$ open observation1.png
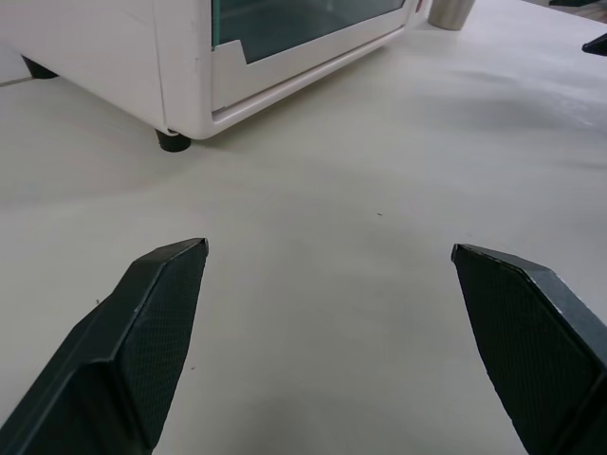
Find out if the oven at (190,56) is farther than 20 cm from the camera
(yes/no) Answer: No.
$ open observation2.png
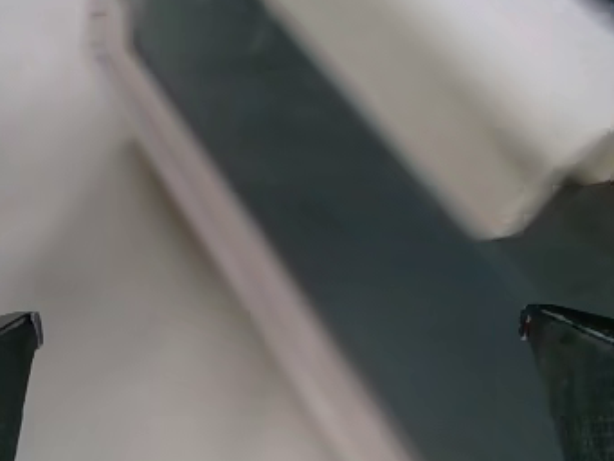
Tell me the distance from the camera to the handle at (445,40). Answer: 10 cm.
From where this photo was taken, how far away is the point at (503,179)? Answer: 9 cm.
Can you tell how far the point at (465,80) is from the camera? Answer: 10 cm.
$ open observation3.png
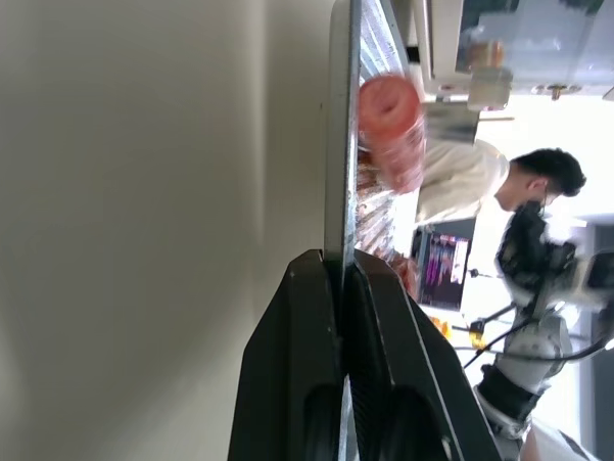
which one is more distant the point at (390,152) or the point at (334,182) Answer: The point at (390,152).
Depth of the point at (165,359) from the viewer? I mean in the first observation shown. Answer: 7 cm.
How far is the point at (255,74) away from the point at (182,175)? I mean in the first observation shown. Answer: 7 cm.
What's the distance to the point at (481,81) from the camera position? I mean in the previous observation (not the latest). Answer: 10 cm.
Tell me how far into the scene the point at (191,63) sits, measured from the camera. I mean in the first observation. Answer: 16 cm.
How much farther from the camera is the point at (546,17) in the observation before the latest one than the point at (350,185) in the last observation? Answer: 2 cm.
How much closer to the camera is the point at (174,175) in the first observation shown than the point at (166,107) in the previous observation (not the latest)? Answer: 4 cm.
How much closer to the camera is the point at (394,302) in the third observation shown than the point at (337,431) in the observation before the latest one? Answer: 13 cm.
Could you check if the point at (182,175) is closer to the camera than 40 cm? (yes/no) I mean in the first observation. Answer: Yes.
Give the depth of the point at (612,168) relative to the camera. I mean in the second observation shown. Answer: 9 cm.
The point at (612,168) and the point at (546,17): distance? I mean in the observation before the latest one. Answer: 2 cm.
